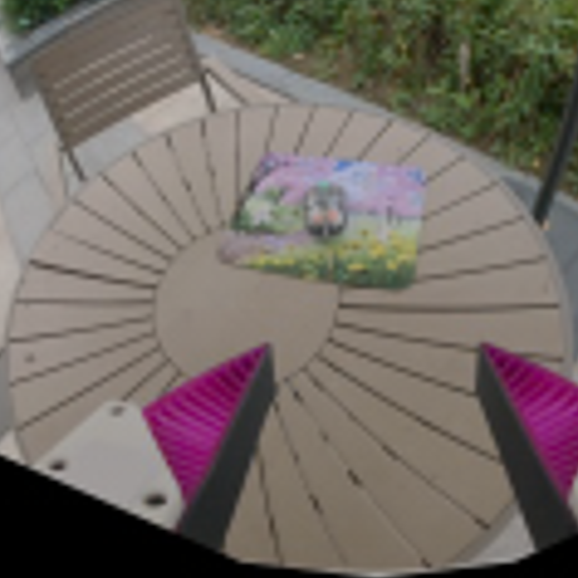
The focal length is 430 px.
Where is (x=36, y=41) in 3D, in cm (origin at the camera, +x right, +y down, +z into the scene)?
(-202.3, -161.8, 237.5)

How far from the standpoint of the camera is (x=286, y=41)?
2.15 metres

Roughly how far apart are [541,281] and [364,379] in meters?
0.26

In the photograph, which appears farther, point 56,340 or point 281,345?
point 56,340

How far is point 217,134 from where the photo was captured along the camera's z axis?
0.74m

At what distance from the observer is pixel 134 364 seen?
0.54 meters

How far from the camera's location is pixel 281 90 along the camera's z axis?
6.926 ft

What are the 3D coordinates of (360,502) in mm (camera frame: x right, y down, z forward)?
(61, 232, 413)

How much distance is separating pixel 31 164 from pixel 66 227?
1.96 m

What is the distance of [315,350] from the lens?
511 mm

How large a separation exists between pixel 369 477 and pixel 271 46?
2441 mm

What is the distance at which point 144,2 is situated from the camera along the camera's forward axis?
987mm

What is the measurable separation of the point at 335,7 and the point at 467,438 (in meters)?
2.17

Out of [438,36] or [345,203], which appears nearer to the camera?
[345,203]

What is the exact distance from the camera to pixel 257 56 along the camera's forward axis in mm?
2333

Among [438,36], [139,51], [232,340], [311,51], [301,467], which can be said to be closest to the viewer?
[301,467]

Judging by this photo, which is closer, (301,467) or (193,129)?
(301,467)

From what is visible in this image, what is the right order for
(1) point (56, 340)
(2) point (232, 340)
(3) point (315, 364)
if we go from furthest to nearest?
(1) point (56, 340)
(2) point (232, 340)
(3) point (315, 364)

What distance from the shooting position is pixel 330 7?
1.89m

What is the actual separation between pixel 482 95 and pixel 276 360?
61.78 inches

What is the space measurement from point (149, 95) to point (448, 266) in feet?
3.35

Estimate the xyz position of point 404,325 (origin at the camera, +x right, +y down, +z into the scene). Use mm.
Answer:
(135, 47, 504)

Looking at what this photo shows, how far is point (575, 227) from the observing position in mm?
1214
